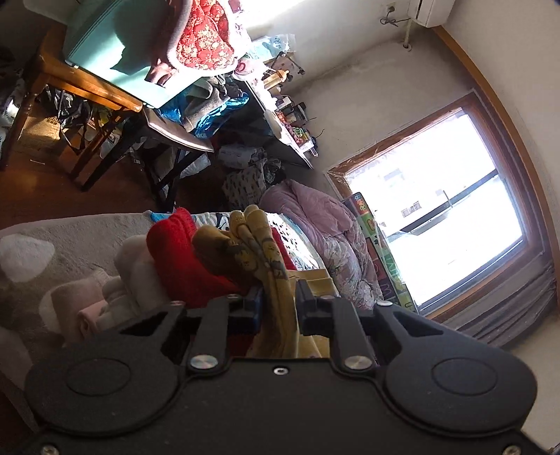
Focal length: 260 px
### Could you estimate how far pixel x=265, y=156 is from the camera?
1791 mm.

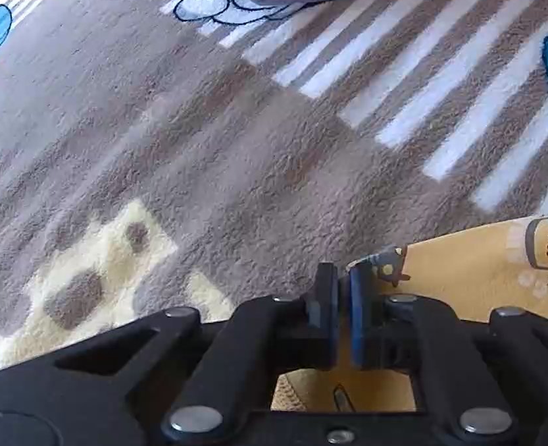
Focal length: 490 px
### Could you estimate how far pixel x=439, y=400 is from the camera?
66 mm.

